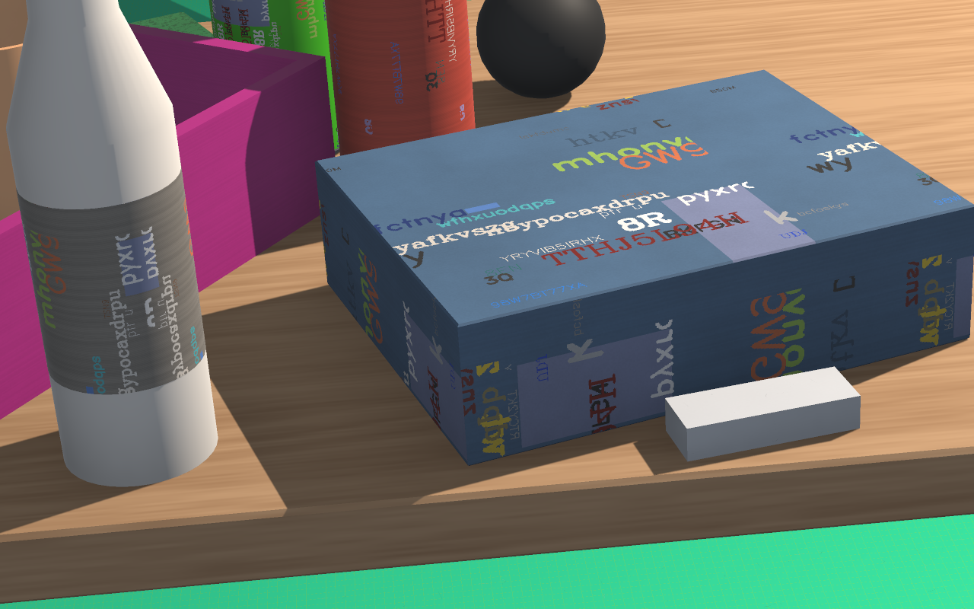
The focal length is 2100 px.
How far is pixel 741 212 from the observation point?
0.839 metres

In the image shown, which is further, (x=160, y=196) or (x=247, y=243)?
(x=247, y=243)

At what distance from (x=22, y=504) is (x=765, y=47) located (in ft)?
1.823

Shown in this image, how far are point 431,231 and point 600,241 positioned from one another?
6.9 cm

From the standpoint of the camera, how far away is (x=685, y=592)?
7.135ft

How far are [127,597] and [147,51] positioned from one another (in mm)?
1288

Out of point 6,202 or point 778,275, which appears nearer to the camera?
point 778,275

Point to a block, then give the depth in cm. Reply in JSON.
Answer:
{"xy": [762, 413], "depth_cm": 78.7}

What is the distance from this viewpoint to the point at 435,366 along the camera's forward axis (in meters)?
0.804

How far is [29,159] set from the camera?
741 mm

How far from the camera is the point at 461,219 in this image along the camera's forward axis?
0.848m

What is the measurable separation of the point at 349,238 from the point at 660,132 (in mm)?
145

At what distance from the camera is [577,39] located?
1.090m

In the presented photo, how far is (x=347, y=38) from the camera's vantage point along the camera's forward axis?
965mm

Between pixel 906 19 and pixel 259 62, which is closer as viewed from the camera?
pixel 259 62

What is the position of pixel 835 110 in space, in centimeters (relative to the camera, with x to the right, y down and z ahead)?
(18.0, -10.0, 108.8)

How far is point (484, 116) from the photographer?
3.644 feet

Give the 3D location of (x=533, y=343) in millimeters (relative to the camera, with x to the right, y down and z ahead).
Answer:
(17, 15, 781)
